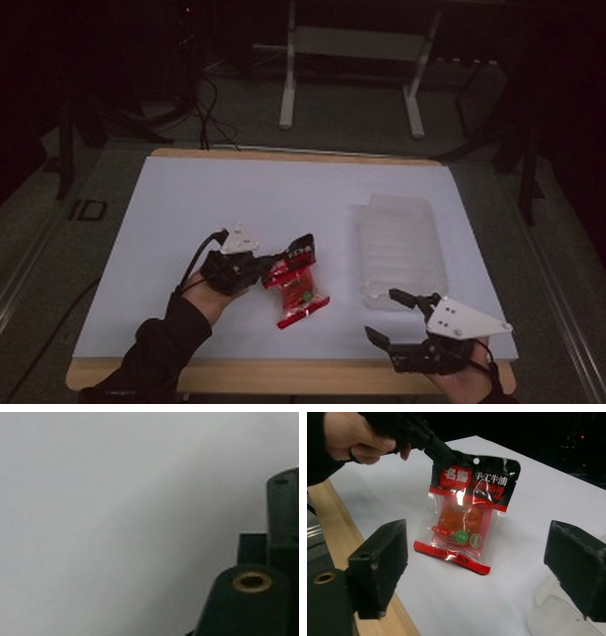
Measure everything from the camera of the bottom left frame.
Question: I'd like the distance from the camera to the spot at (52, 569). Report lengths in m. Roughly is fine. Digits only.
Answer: 0.23

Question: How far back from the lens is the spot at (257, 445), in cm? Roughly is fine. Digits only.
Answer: 25

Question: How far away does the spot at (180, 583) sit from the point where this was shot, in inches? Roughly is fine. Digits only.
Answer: 9

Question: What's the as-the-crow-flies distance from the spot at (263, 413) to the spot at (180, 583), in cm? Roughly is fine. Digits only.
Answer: 11

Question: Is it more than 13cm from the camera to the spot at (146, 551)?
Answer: Yes

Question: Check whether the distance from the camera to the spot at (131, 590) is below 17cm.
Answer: No

